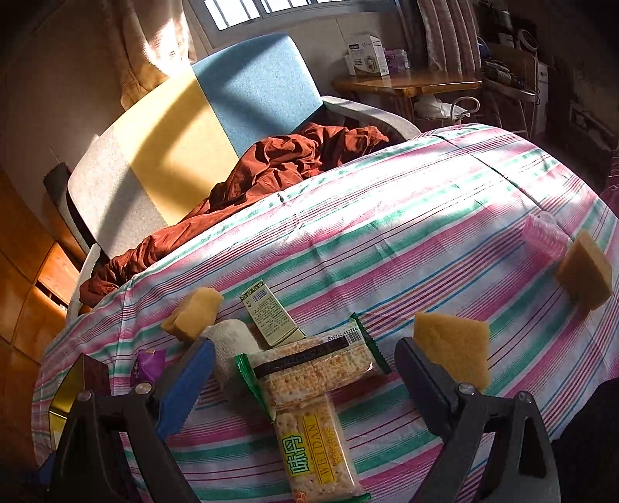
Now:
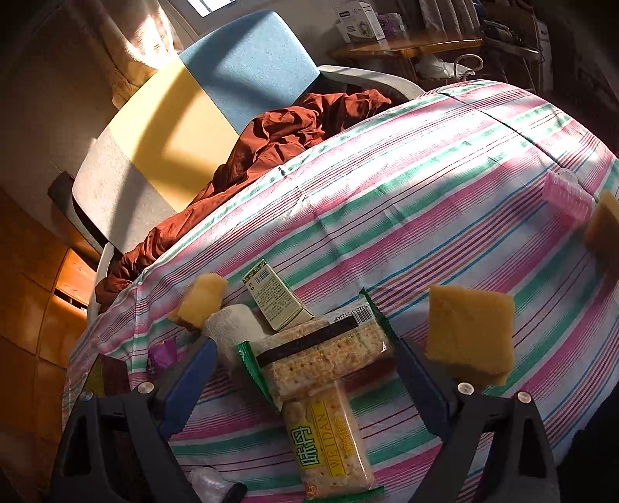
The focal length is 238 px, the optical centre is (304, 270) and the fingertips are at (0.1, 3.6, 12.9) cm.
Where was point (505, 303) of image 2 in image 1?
[482, 329]
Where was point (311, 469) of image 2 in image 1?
[301, 476]
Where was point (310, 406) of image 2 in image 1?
[301, 417]
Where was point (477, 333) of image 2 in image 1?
[456, 354]
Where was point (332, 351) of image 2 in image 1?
[325, 367]
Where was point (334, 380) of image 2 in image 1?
[324, 394]
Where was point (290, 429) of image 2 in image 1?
[281, 439]
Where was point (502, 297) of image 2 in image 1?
[479, 324]
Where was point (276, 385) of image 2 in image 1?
[272, 396]
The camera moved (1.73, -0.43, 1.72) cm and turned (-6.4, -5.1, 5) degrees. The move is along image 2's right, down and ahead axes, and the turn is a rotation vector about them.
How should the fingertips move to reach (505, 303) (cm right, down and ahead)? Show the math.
In image 1: (482, 329)
Lens distortion: too large to triangulate
Depth ≈ 11.1 cm
Right of the camera ≈ 12.9 cm
Down from the camera ≈ 2.1 cm
From the fingertips = (right, down, depth) - fingertips = (12.9, 2.1, 11.1) - (0.1, 3.6, 12.9) = (12.8, -1.5, -1.8) cm
Is that point where the fingertips would close? no
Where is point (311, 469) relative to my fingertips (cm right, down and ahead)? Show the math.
In image 1: (301, 476)
Lens distortion: too large to triangulate
Depth ≈ 12.4 cm
Right of the camera ≈ 0.5 cm
Down from the camera ≈ 14.0 cm
From the fingertips = (right, down, depth) - fingertips = (0.5, 14.0, 12.4) - (0.1, 3.6, 12.9) = (0.4, 10.4, -0.5) cm
Is that point where the fingertips would close? no
